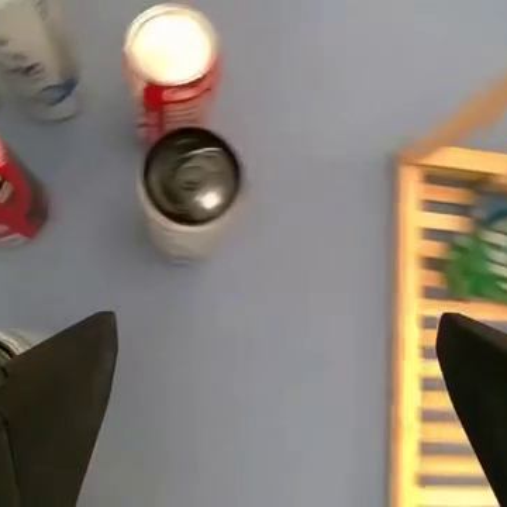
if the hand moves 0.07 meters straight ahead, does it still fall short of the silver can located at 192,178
Yep
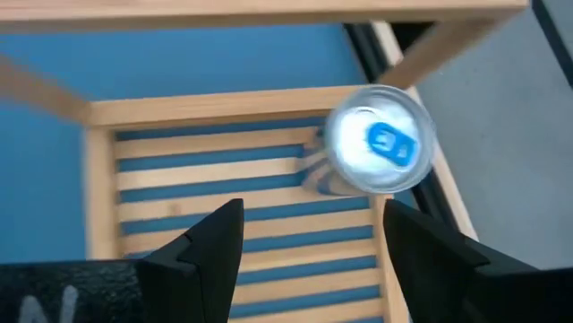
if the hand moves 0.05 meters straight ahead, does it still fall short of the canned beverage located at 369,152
Nope
